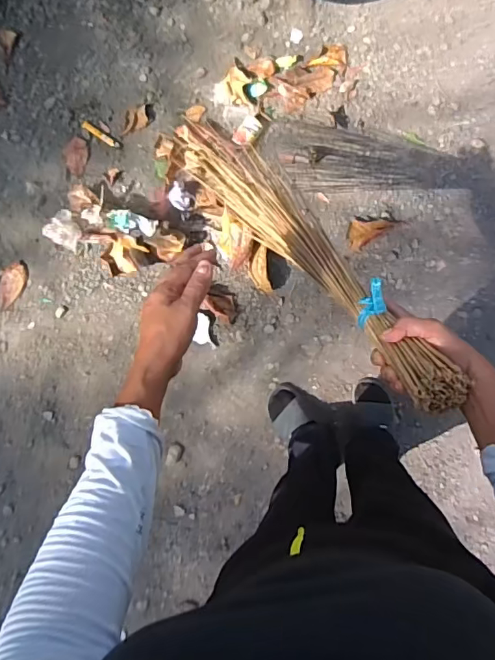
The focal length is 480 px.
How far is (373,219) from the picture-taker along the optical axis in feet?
4.070

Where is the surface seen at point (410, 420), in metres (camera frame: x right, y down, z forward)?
(0.432, 0.235, 1.249)

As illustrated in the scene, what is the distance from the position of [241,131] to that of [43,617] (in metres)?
1.159

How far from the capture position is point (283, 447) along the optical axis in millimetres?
1302

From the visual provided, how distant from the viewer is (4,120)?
1.377 meters

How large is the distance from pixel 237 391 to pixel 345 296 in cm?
75.1

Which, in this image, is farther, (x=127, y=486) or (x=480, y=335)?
(x=480, y=335)

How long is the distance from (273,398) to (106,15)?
1.139m

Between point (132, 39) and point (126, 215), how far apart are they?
0.527 m

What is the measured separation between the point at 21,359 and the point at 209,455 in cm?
58.5

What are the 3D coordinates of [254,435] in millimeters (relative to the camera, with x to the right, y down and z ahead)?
(26, 277, 1319)

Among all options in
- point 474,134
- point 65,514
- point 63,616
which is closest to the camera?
point 63,616

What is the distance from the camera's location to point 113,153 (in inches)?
53.05

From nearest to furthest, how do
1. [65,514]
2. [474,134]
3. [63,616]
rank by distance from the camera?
[63,616] → [65,514] → [474,134]

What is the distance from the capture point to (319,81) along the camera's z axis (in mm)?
1221

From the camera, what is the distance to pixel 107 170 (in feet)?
4.422

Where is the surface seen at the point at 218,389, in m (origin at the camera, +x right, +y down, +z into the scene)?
(-0.072, 0.155, 1.325)

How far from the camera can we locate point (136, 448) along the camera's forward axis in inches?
17.67

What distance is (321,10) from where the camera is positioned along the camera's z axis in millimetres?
1208

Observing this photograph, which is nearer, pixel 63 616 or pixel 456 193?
pixel 63 616

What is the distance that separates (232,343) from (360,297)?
73.6 centimetres

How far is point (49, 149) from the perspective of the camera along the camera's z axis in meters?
1.371

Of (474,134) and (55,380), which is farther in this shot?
(55,380)
